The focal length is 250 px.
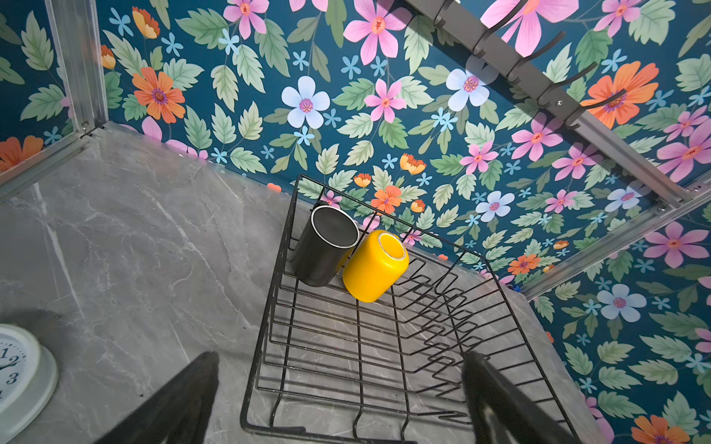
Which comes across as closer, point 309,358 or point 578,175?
point 309,358

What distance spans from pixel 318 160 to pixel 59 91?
1.465 ft

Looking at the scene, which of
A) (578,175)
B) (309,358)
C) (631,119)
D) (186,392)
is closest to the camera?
(186,392)

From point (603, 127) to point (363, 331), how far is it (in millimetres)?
552

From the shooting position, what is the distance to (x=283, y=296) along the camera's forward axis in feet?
1.282

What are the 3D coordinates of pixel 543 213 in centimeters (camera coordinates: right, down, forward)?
(51.3, -2.7, 62.8)

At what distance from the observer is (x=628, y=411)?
1.838ft

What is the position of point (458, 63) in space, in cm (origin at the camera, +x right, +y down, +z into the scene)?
(20.2, -25.8, 42.5)

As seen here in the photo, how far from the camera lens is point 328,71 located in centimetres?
43.3

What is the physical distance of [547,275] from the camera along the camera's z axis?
0.768m

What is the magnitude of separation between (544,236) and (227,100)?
2.744ft

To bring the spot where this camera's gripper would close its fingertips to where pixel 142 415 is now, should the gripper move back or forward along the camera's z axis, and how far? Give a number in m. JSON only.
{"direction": "back", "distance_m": 0.029}

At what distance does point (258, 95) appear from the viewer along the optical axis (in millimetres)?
457

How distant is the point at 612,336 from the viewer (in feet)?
2.035

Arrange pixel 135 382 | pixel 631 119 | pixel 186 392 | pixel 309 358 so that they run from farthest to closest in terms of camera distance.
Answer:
pixel 631 119 > pixel 309 358 > pixel 135 382 > pixel 186 392

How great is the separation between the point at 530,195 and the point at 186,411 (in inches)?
28.81

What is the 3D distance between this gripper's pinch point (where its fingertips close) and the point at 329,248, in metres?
0.252

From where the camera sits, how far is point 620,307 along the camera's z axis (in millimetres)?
623

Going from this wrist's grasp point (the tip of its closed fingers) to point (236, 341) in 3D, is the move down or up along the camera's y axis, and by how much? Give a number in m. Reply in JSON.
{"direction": "down", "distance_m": 0.092}

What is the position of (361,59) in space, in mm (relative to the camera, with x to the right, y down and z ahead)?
(35, -263, 422)

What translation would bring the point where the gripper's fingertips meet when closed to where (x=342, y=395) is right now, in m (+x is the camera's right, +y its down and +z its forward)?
(0.003, 0.168, 0.246)

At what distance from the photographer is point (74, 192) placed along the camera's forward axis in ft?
1.149

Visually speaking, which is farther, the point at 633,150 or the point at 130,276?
the point at 633,150

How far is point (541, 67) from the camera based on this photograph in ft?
1.377

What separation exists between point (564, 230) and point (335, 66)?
705 mm

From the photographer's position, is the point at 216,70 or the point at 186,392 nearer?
the point at 186,392

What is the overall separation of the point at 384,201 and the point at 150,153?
483 millimetres
